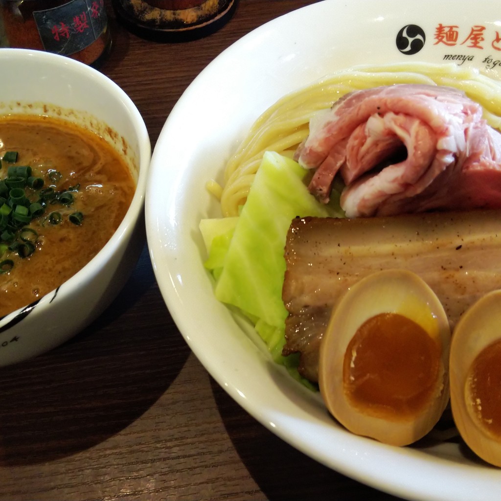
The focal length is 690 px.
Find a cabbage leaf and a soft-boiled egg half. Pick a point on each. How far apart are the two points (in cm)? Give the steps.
Cabbage leaf: pixel (260, 246), depth ≈ 24.7 cm
Soft-boiled egg half: pixel (386, 358), depth ≈ 21.1 cm
Difference in the image plane ≈ 5.2 cm
Depth difference = 24.7 - 21.1 = 3.6 cm
Distance = √(difference in the image plane² + depth difference²) = √(5.2² + 3.6²) = 6.3 cm
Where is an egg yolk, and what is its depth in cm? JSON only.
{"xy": [391, 367], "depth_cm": 21.1}
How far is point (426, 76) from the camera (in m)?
0.291
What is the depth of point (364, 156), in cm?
24.4
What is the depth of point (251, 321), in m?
0.248
